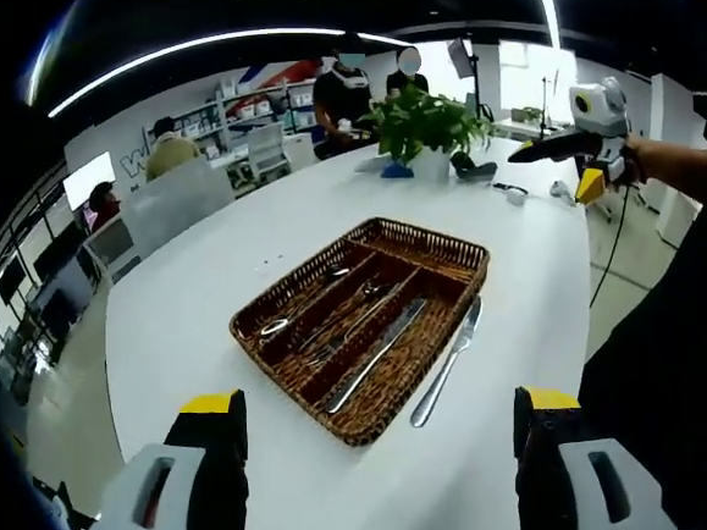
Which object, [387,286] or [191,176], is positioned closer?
[387,286]

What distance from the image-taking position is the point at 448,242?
1.400ft

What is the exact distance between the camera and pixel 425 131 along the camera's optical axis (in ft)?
2.149

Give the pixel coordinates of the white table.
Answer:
(200, 313)

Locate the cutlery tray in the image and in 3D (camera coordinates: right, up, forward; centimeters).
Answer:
(448,249), at (16.8, 2.9, 43.4)

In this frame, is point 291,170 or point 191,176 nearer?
point 191,176

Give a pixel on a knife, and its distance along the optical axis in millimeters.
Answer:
(376, 357), 307 millimeters

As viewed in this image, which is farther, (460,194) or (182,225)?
(182,225)

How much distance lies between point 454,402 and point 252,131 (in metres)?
2.826

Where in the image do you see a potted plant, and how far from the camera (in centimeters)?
(425,123), 63.7 centimeters

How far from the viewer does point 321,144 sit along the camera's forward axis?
1.694 m

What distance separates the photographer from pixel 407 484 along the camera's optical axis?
6.97 inches

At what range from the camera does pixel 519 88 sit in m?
3.152

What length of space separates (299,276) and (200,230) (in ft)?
2.035

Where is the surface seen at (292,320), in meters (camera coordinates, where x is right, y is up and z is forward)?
(-0.082, -0.073, 0.331)

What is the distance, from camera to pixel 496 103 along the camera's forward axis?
369.1 cm

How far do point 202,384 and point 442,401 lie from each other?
333mm

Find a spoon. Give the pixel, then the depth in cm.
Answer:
[275, 327], 34.9 cm

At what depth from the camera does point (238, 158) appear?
2545mm

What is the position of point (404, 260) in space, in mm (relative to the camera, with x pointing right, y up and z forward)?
(79, 7, 391)

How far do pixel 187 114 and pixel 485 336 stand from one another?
5838mm

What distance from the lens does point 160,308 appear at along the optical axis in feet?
1.549
